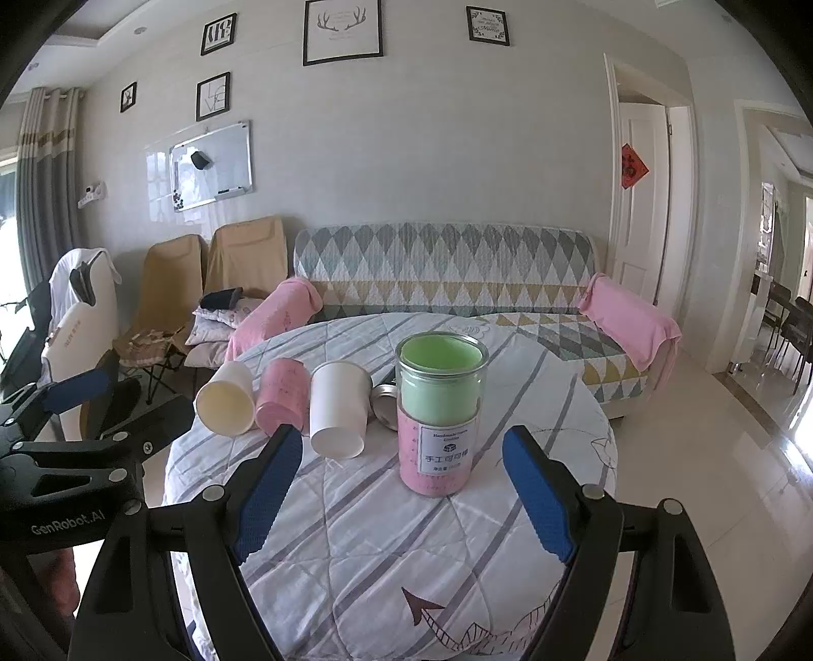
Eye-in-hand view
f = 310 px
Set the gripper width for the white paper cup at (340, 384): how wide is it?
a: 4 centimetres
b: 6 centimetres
b: 6 centimetres
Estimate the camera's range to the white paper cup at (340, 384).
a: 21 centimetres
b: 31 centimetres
b: 31 centimetres
